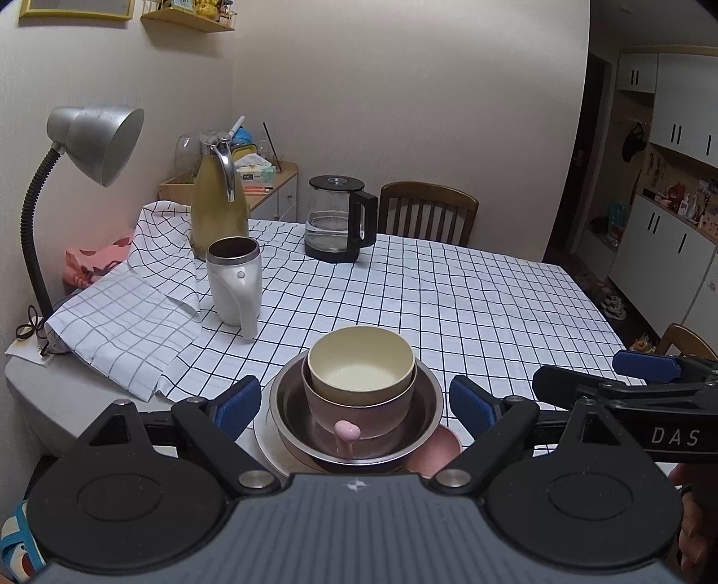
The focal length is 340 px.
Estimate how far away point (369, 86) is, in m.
1.23
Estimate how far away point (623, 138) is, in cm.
217.7
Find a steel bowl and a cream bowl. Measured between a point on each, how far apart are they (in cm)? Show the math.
Steel bowl: at (427, 398), depth ≈ 36.5 cm
Cream bowl: at (357, 365), depth ≈ 37.3 cm
Difference across the image ≈ 8.8 cm
Depth difference = 37.3 - 36.5 = 0.8 cm
Distance = sqrt(difference across the image^2 + depth difference^2) = sqrt(8.8^2 + 0.8^2) = 8.8 cm
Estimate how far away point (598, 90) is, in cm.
211.6
